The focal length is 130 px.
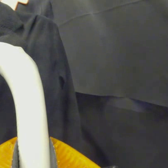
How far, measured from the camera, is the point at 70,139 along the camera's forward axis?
32.1cm

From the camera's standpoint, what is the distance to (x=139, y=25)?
38.8cm

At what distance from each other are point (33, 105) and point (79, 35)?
0.548 meters

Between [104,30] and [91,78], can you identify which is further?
[91,78]

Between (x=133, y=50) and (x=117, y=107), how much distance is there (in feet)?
0.804

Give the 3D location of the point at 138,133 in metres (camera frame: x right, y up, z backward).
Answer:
(0.226, -0.205, -0.449)

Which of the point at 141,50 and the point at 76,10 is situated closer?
the point at 141,50

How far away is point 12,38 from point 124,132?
0.523 meters

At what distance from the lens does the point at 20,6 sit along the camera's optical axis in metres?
0.633

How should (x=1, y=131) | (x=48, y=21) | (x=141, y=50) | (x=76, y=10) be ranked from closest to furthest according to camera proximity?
1. (x=1, y=131)
2. (x=48, y=21)
3. (x=141, y=50)
4. (x=76, y=10)

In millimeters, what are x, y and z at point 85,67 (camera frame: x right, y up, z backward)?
(8, 79, -573)

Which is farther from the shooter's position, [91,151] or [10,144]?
[91,151]

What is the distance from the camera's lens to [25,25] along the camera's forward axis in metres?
0.234

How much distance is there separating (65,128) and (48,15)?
0.788 meters

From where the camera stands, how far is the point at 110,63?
0.493 meters

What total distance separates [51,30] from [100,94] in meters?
0.346

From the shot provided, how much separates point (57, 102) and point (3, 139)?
5.67 inches

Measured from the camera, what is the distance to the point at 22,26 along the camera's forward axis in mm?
226

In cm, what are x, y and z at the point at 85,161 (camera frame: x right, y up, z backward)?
(0.7, -7.0, -9.2)

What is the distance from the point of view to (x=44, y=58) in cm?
25.4

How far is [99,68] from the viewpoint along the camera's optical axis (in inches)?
20.76

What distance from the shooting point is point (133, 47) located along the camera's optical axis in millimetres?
422

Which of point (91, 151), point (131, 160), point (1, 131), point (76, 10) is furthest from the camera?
point (91, 151)
